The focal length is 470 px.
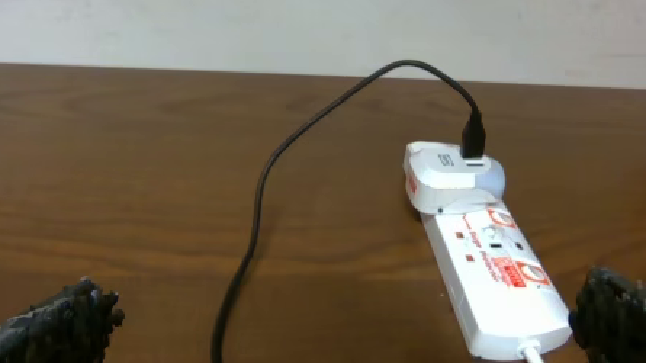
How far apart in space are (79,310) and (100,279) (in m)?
0.250

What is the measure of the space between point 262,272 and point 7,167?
0.255 meters

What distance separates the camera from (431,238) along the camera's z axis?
1.151 feet

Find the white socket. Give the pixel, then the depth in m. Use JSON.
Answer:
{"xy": [492, 270], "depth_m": 0.301}

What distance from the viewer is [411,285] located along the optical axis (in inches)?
12.76

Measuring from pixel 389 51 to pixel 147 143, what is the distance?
1.046 ft

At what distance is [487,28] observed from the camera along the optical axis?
0.581m

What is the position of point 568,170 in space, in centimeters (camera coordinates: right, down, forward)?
(23.8, -1.1, 45.4)

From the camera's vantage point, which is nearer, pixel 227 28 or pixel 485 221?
pixel 485 221

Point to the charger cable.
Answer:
(256, 212)

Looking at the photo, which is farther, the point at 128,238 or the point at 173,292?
the point at 128,238

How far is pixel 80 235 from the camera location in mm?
346

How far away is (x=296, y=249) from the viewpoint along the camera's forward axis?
1.136ft

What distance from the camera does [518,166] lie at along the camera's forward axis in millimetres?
453

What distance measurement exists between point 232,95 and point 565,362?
41.8 cm

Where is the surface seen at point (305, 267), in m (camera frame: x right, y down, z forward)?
(-0.012, 0.059, 0.332)

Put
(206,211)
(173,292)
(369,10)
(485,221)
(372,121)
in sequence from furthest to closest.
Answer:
(369,10), (372,121), (206,211), (485,221), (173,292)

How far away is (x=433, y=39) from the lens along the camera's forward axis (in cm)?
58.7

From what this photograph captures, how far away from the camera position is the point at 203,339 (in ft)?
0.923
